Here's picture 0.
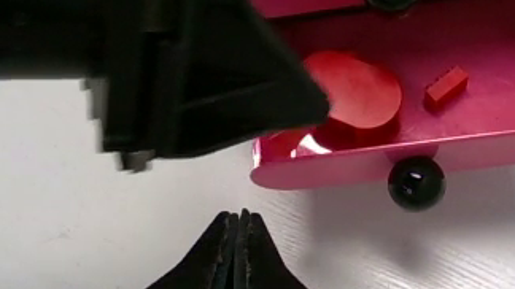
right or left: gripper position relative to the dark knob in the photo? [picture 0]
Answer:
left
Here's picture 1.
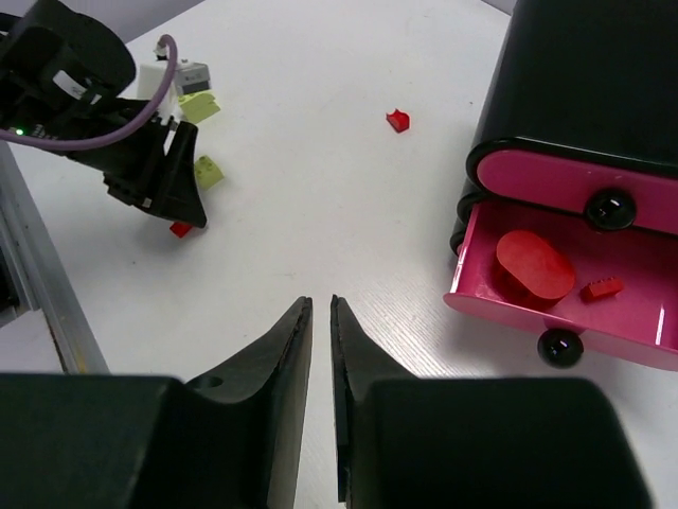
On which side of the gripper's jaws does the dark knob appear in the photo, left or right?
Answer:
right
